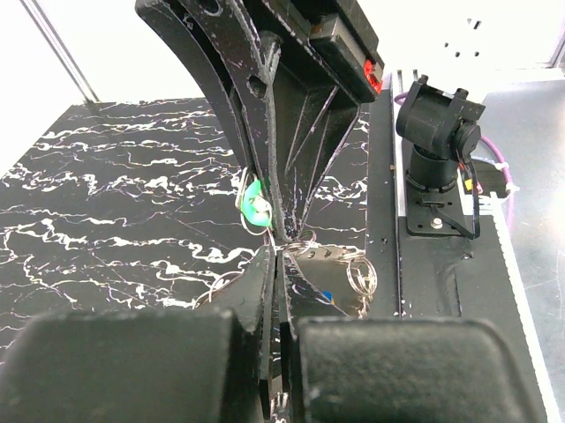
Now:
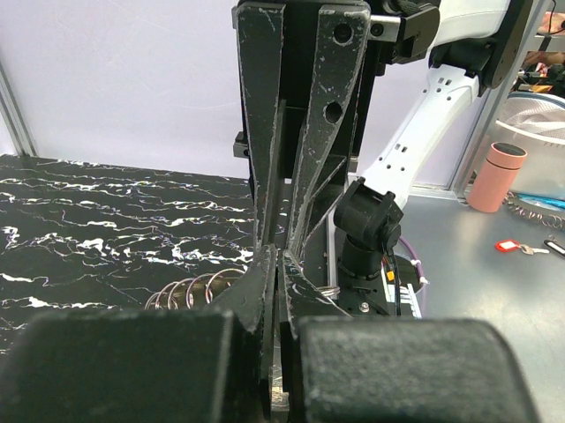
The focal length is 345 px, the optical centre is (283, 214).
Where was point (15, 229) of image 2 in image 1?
[93, 176]
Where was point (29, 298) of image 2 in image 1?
[114, 238]
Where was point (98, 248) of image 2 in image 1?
[163, 186]
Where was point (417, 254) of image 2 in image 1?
[503, 155]
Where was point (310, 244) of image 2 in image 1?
[374, 157]
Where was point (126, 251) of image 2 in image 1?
[189, 186]
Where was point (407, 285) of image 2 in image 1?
[490, 194]
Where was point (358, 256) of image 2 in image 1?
[428, 167]
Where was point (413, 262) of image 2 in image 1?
[499, 166]
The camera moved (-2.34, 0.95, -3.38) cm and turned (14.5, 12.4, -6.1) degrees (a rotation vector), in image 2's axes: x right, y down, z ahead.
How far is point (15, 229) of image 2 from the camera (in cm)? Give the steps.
In image 1: (93, 176)
Lens distortion: small
Corrected for the turn = (93, 176) rotated by (-14.5, -12.4, 6.1) degrees = (-17, 237)
Shift in x = -17 - 15 = -32 px
Pixels from centre = -17 - 283 = -300 px
Depth = (focal length * move right - pixels from centre * move ahead) / shift = (345 * (-2.34) - (-300) * (-3.38)) / (-32) = (-807.3 - 1014) / (-32) = -1821.3 / (-32) = 56.9 cm
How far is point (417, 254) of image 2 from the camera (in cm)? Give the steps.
In image 1: (503, 155)
Lens distortion: small
Corrected for the turn = (503, 155) rotated by (-14.5, -12.4, 6.1) degrees = (409, 262)
Shift in x = 409 - 417 = -8 px, too small to triangulate
Estimated depth ≈ 59.9 cm
